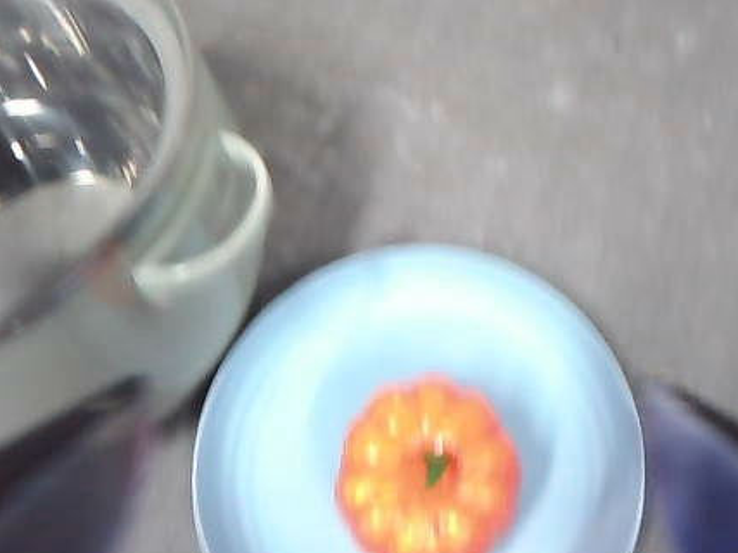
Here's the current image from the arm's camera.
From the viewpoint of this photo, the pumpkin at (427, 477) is 31 cm away.
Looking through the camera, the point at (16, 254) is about 44 cm away.
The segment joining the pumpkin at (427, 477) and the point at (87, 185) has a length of 27 cm.
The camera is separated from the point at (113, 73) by 40 cm.
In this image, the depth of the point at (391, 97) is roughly 48 cm.
